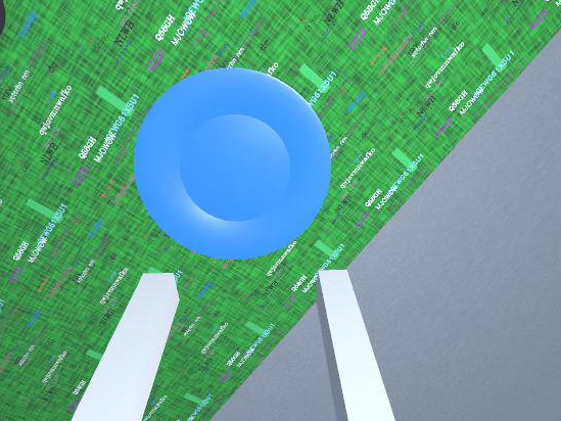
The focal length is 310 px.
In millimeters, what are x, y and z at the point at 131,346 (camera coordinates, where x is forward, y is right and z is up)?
(101, -48, -44)

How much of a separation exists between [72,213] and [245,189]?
23.3 cm

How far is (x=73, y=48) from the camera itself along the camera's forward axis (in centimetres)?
34.7

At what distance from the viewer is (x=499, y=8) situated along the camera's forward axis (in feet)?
1.27

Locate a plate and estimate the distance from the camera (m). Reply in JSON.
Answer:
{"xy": [232, 164], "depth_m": 0.412}

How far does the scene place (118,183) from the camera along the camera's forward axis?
0.41 metres

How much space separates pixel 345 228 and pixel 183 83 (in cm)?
30.1

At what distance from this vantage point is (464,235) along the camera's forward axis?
4.417 ft

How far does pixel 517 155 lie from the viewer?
124.5 centimetres

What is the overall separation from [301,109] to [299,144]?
0.04 m

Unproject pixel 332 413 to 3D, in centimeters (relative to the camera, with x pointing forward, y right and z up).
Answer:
(161.9, 26.6, -103.1)

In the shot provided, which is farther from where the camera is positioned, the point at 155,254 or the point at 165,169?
the point at 155,254

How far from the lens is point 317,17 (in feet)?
1.20

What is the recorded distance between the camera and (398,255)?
133.9cm

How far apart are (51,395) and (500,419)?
2.26 meters

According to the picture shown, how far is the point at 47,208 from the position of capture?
0.41m

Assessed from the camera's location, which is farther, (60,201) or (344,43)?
(60,201)
